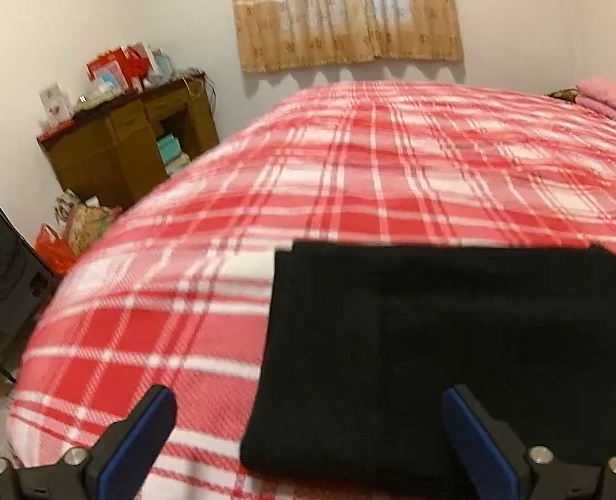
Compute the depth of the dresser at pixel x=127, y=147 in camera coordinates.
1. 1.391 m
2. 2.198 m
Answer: 1. 1.391 m
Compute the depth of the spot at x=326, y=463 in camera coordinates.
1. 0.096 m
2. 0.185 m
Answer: 1. 0.096 m
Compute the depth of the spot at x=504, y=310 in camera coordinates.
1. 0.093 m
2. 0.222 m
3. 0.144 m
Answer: 3. 0.144 m
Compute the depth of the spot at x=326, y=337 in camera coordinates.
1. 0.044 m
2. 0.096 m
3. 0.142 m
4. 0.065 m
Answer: 3. 0.142 m
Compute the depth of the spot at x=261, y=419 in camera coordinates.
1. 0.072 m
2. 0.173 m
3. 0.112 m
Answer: 3. 0.112 m
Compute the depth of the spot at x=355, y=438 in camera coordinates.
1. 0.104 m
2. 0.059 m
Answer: 1. 0.104 m
